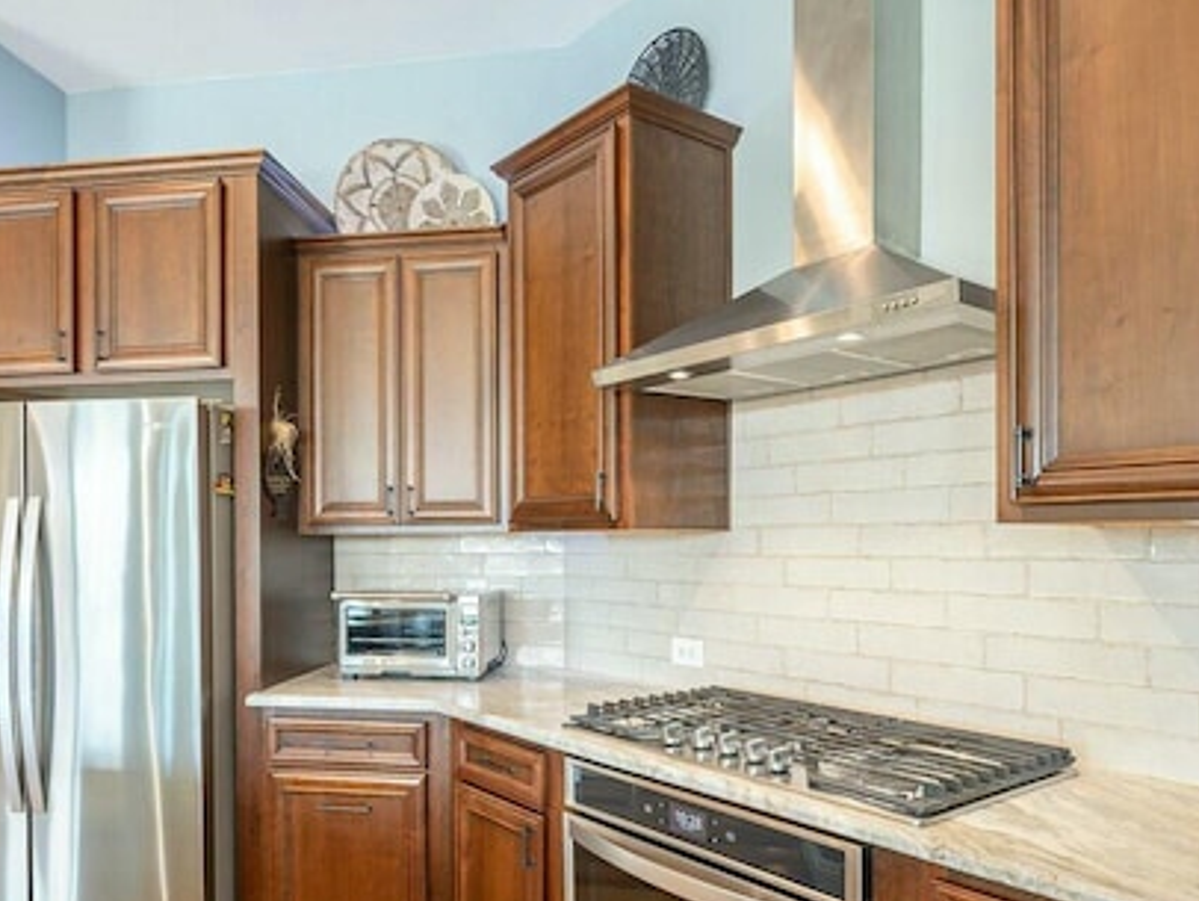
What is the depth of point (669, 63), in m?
2.90
